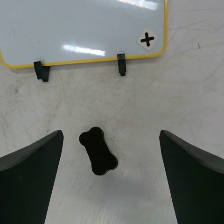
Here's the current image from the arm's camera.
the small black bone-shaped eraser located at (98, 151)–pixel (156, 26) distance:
21.8 cm
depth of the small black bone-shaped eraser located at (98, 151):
27.4 cm
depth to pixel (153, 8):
28.3 cm
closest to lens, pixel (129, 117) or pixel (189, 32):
Pixel (129, 117)
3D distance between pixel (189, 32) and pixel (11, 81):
36.0 cm
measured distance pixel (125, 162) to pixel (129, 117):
7.3 cm
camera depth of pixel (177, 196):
11.1 cm
